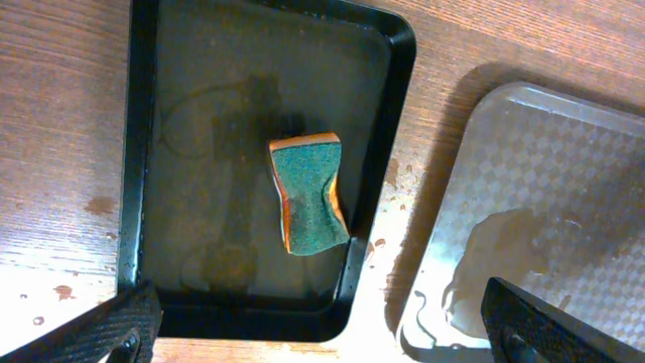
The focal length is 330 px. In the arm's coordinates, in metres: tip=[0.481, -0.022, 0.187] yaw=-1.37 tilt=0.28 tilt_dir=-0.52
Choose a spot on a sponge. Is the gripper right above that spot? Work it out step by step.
Sponge: at (309, 194)
Spot straight below the gripper: (281, 174)
Offset right in the image ~ 0.022 m
Offset up in the image ~ -0.017 m
Image right, in the arm's axes = (cos(yaw), sin(yaw)) = (cos(-1.37), sin(-1.37)) = (0.199, -0.980)
Image up, in the arm's axes = (-sin(yaw), cos(yaw)) = (0.980, 0.199)
Move = offset right * image right + offset up * image up = 0.022 * (0.199, -0.980) + (-0.017) * (0.980, 0.199) = (-0.012, -0.025) m
Target = tip + move = (0.481, -0.022) + (-0.012, -0.025) = (0.469, -0.047) m
Length of the move = sqrt((-0.012)**2 + (-0.025)**2) = 0.028 m
Lined up (within 0.02 m)? 0.028 >= 0.02, so no
